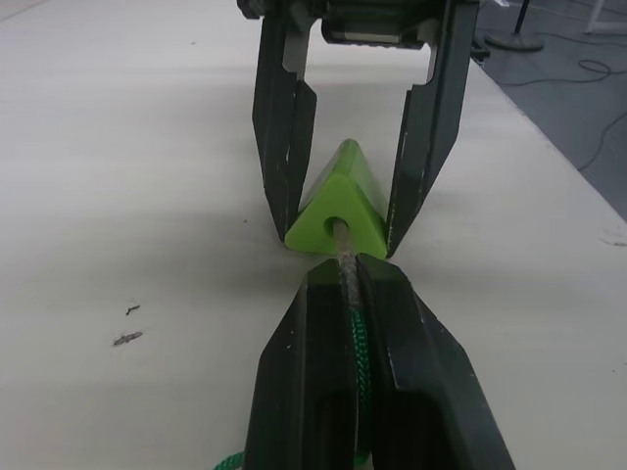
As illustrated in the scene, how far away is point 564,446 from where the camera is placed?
0.084 metres

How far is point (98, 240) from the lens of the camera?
5.23 inches

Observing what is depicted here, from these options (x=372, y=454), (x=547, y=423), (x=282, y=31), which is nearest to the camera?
(x=372, y=454)

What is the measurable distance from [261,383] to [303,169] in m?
0.073

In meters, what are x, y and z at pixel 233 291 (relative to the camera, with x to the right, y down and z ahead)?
(-0.024, 0.017, 0.115)

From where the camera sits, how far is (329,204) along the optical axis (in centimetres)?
11.1

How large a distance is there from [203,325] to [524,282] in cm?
9.6

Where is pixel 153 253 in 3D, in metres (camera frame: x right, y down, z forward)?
(-0.053, 0.006, 0.127)

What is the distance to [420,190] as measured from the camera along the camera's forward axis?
10.9 cm

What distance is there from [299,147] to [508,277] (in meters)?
0.076

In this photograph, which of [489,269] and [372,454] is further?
[489,269]

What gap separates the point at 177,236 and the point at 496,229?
110 millimetres

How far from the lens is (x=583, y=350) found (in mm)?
101

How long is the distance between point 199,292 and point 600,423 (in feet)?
0.347

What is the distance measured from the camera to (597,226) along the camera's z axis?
0.451 feet

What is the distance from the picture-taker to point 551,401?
0.298 ft

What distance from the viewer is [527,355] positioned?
0.327 ft

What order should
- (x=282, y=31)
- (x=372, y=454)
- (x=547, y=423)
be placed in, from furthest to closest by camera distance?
(x=282, y=31) → (x=547, y=423) → (x=372, y=454)

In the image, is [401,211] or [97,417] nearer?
[97,417]

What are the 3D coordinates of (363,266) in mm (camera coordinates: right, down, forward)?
(11, 8, 88)

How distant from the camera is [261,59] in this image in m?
0.115

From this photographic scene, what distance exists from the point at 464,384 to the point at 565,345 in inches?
2.35
